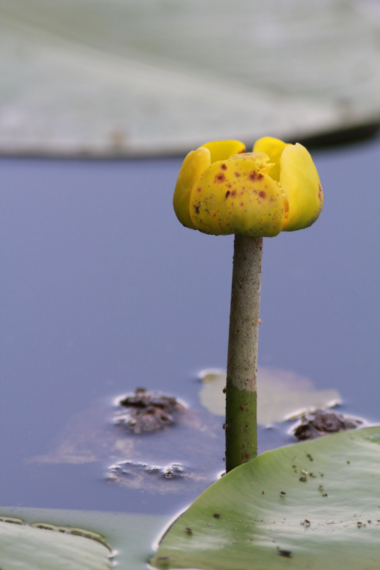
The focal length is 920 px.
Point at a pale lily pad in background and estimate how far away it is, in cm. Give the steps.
Pixel: (270, 394)
Endpoints: (200, 390), (339, 398)
Apparent size = sqrt((339 - 200)^2 + (398 - 390)^2) = 139 px
Physical size ≈ 5.2 cm
Depth = focal length * physical size / apparent size = 920 * 5.2 / 139 = 34.4 cm
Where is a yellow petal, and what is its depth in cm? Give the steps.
Pixel: (236, 201)
Endpoints: (192, 190), (284, 211)
Apparent size = sqrt((284 - 192)^2 + (211 - 190)^2) = 94 px
Physical size ≈ 2.5 cm
Depth = focal length * physical size / apparent size = 920 * 2.5 / 94 = 24.5 cm
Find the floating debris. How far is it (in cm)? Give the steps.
Pixel: (142, 469)
Endpoints: (108, 471), (183, 470)
Apparent size = sqrt((183 - 108)^2 + (471 - 470)^2) = 75 px
Physical size ≈ 2.3 cm
Depth = focal length * physical size / apparent size = 920 * 2.3 / 75 = 28.2 cm
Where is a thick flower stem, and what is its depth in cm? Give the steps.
Pixel: (243, 352)
Endpoints: (232, 468), (248, 238)
Apparent size = sqrt((248 - 232)^2 + (468 - 238)^2) = 231 px
Physical size ≈ 6.6 cm
Depth = focal length * physical size / apparent size = 920 * 6.6 / 231 = 26.3 cm
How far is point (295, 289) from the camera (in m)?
0.408
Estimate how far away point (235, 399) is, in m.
0.265
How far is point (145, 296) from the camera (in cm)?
40.1
